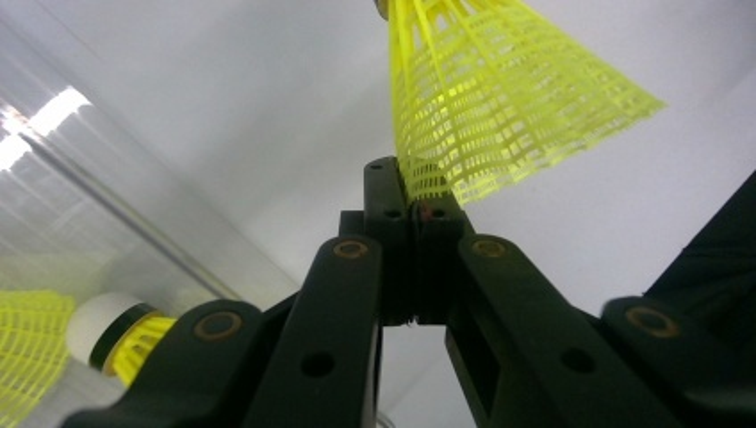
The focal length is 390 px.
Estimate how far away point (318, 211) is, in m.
0.175
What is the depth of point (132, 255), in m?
0.158
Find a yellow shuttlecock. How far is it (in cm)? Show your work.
Pixel: (34, 311)
Opposite edges: (37, 291), (37, 403)
Apparent size = 403 − 291 = 112 px
Real size ≈ 4.4 cm
Distance from the camera = focal length × real size / apparent size = 390 × 4.4 / 112 = 15.3 cm
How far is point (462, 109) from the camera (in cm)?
9.2
